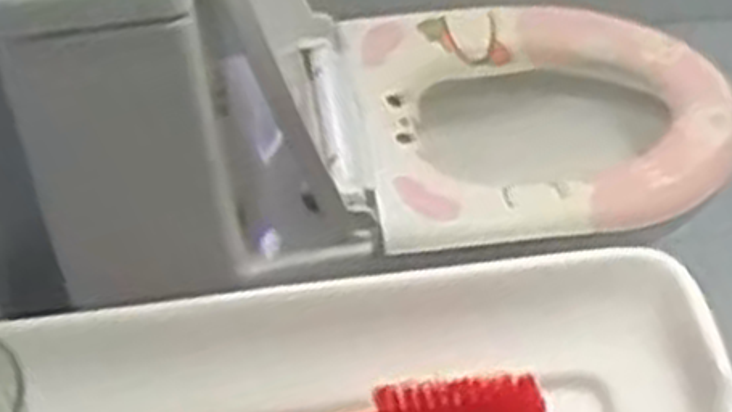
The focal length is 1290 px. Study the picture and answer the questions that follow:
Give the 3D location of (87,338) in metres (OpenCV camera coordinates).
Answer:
(-0.131, 0.063, 0.625)

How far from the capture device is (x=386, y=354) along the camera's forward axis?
2.064ft

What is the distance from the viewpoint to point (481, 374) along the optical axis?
62.7cm

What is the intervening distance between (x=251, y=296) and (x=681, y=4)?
1.607 meters

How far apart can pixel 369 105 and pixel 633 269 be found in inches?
29.39

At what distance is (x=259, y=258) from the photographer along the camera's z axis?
1.267 meters

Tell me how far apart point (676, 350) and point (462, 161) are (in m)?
0.728

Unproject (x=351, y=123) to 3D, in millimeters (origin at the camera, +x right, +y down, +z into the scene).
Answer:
(-14, -84, 1330)

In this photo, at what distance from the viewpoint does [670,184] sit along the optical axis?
1.263 m

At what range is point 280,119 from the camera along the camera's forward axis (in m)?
1.415

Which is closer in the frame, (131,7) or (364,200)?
(131,7)

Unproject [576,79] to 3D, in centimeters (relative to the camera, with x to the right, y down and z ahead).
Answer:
(23.4, -14.0, 142.5)

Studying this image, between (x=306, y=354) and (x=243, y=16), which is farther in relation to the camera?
(x=243, y=16)

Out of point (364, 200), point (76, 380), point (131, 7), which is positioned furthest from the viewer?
point (364, 200)

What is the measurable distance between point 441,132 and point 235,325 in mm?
750

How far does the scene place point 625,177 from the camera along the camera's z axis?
1.268 m

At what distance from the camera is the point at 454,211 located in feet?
4.087

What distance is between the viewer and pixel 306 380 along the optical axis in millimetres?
628

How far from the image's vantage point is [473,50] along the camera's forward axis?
1.428 meters

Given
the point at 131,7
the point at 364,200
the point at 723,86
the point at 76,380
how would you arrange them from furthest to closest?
1. the point at 723,86
2. the point at 364,200
3. the point at 131,7
4. the point at 76,380

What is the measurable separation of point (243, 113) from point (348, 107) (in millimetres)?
125

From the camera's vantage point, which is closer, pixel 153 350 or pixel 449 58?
pixel 153 350

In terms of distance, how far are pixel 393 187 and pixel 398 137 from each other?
0.075 meters
